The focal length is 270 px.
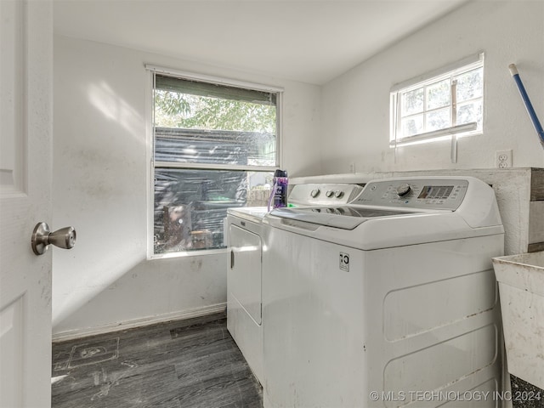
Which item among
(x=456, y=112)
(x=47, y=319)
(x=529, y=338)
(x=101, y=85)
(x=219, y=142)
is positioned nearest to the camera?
(x=47, y=319)

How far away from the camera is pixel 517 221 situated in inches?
40.0

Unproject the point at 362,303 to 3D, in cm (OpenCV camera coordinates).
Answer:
(25, 27, 74)

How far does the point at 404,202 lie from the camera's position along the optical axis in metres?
1.18

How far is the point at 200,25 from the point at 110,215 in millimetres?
1563

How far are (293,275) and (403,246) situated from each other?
1.42 feet

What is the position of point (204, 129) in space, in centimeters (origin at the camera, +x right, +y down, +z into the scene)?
(-62, -68, 247)

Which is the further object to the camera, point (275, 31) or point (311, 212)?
point (275, 31)

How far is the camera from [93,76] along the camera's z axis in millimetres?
2068

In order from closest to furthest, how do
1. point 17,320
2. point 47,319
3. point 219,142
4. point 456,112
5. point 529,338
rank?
point 17,320, point 47,319, point 529,338, point 456,112, point 219,142

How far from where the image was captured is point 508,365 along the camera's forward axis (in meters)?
0.95

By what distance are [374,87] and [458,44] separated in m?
0.67

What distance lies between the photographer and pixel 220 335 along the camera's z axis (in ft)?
6.86

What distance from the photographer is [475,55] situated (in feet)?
5.19

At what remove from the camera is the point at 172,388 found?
1553mm

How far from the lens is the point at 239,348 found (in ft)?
6.17

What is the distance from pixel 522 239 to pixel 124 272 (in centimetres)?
245

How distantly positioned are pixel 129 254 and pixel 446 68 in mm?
2643

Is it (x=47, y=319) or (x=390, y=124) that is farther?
(x=390, y=124)

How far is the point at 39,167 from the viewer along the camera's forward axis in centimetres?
59

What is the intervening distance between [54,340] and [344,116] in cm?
301

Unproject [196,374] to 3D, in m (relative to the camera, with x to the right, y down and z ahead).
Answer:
(-0.46, 1.04, 1.66)

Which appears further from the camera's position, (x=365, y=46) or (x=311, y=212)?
(x=365, y=46)
